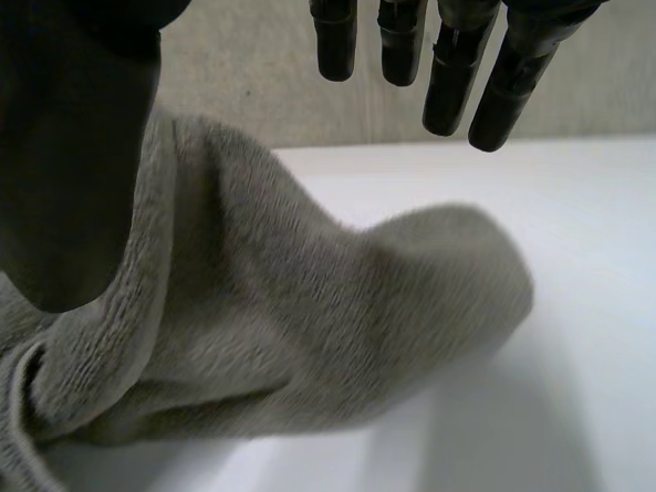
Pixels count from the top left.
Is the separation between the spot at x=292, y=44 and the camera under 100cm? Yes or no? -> yes
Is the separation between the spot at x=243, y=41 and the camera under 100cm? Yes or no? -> yes
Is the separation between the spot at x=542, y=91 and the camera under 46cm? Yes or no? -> no
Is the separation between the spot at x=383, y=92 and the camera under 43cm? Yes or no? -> no
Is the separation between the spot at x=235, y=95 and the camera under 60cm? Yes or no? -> no
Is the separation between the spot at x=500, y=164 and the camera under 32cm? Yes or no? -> no
